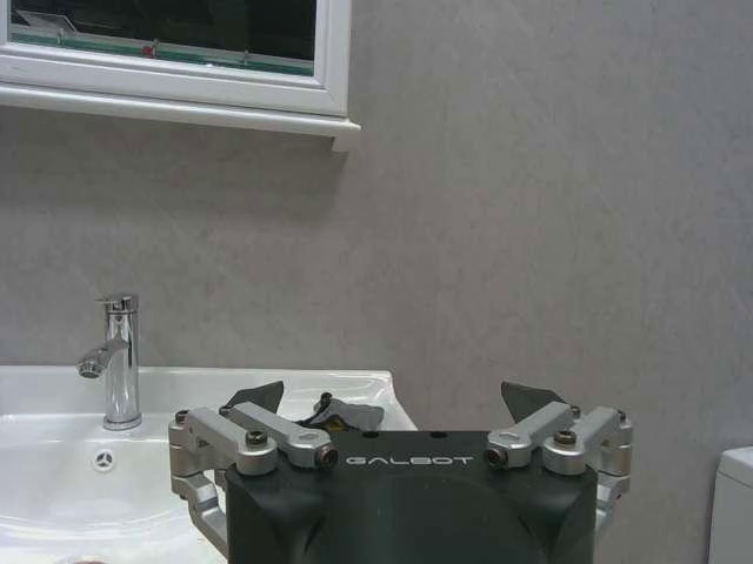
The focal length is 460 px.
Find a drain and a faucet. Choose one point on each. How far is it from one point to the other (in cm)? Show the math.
Drain: pixel (102, 463), depth ~ 59.1 cm
Faucet: pixel (119, 414), depth ~ 63.7 cm
Gap across the image ~ 5.2 cm
Depth gap = 63.7 - 59.1 = 4.6 cm
Distance = sqrt(gap across the image**2 + depth gap**2) = sqrt(5.2**2 + 4.6**2) = 6.9 cm
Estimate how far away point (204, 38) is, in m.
0.628
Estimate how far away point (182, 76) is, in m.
0.592
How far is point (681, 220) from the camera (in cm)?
84.6
